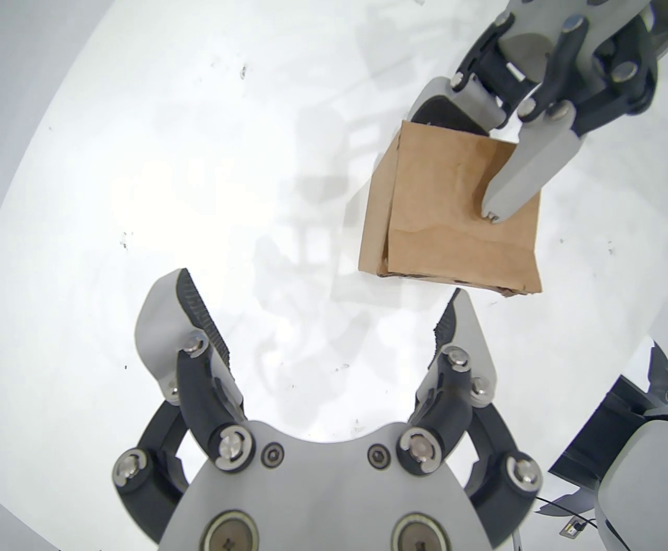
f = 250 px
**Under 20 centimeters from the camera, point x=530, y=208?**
Yes.

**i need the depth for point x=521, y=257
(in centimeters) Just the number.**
12.3

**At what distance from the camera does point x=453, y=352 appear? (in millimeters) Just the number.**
84

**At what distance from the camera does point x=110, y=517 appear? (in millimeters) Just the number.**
237

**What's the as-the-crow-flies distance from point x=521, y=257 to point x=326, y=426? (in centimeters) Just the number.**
20.2

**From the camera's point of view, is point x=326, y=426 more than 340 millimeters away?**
No.

